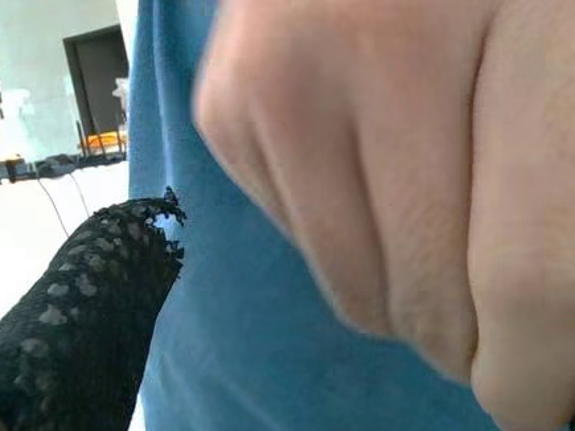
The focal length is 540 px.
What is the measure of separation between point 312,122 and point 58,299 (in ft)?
0.133

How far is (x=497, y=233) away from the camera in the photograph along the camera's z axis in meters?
0.066

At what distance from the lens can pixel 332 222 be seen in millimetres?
84

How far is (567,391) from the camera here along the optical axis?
70 mm

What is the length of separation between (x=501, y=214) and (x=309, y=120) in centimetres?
2.8

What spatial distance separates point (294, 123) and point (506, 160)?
2.9 centimetres

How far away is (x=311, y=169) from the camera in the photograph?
8.0 centimetres

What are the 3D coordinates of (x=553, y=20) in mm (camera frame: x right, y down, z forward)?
(30, -22, 59)

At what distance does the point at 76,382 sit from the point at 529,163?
59mm

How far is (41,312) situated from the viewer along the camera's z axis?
66 mm

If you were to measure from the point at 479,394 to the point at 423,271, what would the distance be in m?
0.021

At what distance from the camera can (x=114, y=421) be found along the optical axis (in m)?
0.071

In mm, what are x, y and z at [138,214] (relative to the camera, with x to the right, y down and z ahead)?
(-23, 0, 85)

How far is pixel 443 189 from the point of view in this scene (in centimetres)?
7.1

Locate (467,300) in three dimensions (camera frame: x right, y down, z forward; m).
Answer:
(0.026, 0.012, 0.077)

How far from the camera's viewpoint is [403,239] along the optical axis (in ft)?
0.251

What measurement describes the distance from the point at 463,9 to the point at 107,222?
0.058 metres

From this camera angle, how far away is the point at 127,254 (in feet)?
0.263
